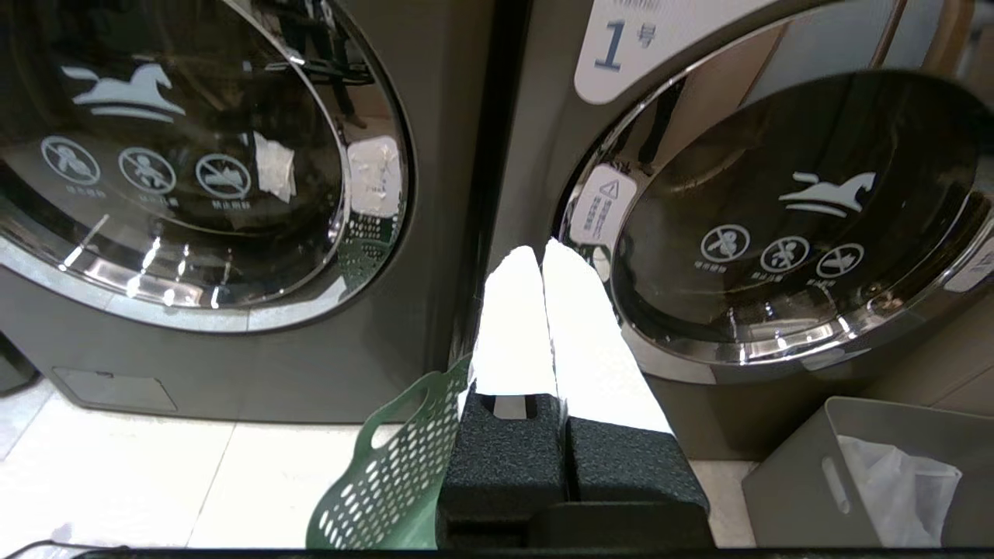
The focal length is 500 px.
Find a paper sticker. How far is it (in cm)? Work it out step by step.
Position in the image: (609, 189)
Endpoints: (578, 198), (623, 216)
Apparent size = √((623 − 578)² + (216 − 198)²) = 48 px
Real size ≈ 5.2 cm
Distance = focal length × real size / apparent size = 500 × 5.2 / 48 = 54.2 cm
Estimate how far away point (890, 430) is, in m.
0.819
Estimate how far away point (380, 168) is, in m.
0.528
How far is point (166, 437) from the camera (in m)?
0.879
